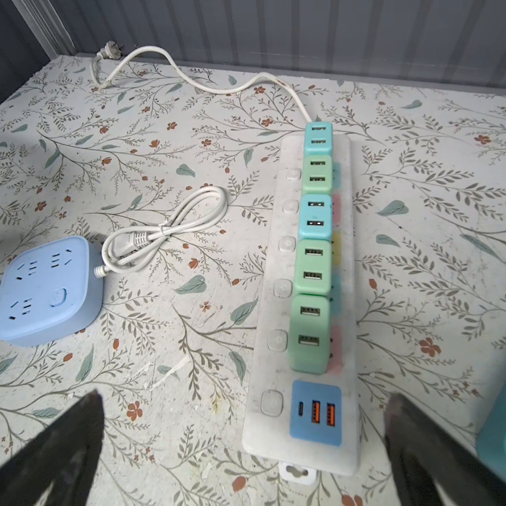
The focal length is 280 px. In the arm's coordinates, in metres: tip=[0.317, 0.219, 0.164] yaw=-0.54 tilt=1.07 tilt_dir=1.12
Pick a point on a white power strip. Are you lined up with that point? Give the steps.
White power strip: pixel (269, 441)
Where the gripper would land, going straight down: (268, 429)
Gap right in the picture ≈ -0.001 m
Gap up in the picture ≈ -0.006 m
Picture right, in the arm's axes = (cos(yaw), sin(yaw)) = (cos(-0.54), sin(-0.54)) = (0.858, -0.514)
Picture up, in the arm's axes = (-sin(yaw), cos(yaw)) = (0.514, 0.858)
Move = gap right * picture right + gap up * picture up = -0.001 * (0.858, -0.514) + (-0.006) * (0.514, 0.858) = (-0.004, -0.005) m
Target = tip + move = (0.317, 0.219) + (-0.004, -0.005) = (0.313, 0.214) m
Length of the move = sqrt((-0.004)^2 + (-0.005)^2) = 0.006 m
Lined up (within 0.02 m)? 0.006 < 0.02, so yes
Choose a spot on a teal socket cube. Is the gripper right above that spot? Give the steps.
Teal socket cube: pixel (314, 250)
Where the gripper would land, going straight down: (268, 429)
Gap right in the picture ≈ 0.042 m
Gap up in the picture ≈ 0.103 m
Picture right, in the arm's axes = (cos(yaw), sin(yaw)) = (cos(-0.54), sin(-0.54)) = (0.858, -0.514)
Picture up, in the arm's axes = (-sin(yaw), cos(yaw)) = (0.514, 0.858)
Move = gap right * picture right + gap up * picture up = 0.042 * (0.858, -0.514) + 0.103 * (0.514, 0.858) = (0.089, 0.067) m
Target = tip + move = (0.317, 0.219) + (0.089, 0.067) = (0.406, 0.286) m
Length of the move = sqrt(0.089^2 + 0.067^2) = 0.111 m
Lined up (within 0.02 m)? 0.111 >= 0.02, so no
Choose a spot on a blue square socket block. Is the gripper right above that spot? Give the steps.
Blue square socket block: pixel (316, 397)
Where the gripper would land, going straight down: (268, 429)
Gap right in the picture ≈ 0.035 m
Gap up in the picture ≈ 0.017 m
Picture right, in the arm's axes = (cos(yaw), sin(yaw)) = (cos(-0.54), sin(-0.54)) = (0.858, -0.514)
Picture up, in the arm's axes = (-sin(yaw), cos(yaw)) = (0.514, 0.858)
Move = gap right * picture right + gap up * picture up = 0.035 * (0.858, -0.514) + 0.017 * (0.514, 0.858) = (0.039, -0.003) m
Target = tip + move = (0.317, 0.219) + (0.039, -0.003) = (0.356, 0.216) m
Length of the move = sqrt(0.039^2 + (-0.003)^2) = 0.039 m
Lined up (within 0.02 m)? 0.039 >= 0.02, so no
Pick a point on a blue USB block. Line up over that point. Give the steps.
Blue USB block: pixel (319, 129)
Where the gripper would land, going straight down: (268, 429)
Gap right in the picture ≈ 0.065 m
Gap up in the picture ≈ 0.227 m
Picture right, in the arm's axes = (cos(yaw), sin(yaw)) = (cos(-0.54), sin(-0.54)) = (0.858, -0.514)
Picture up, in the arm's axes = (-sin(yaw), cos(yaw)) = (0.514, 0.858)
Move = gap right * picture right + gap up * picture up = 0.065 * (0.858, -0.514) + 0.227 * (0.514, 0.858) = (0.172, 0.161) m
Target = tip + move = (0.317, 0.219) + (0.172, 0.161) = (0.489, 0.380) m
Length of the move = sqrt(0.172^2 + 0.161^2) = 0.236 m
Already lined up (within 0.02 m)? 0.236 >= 0.02, so no
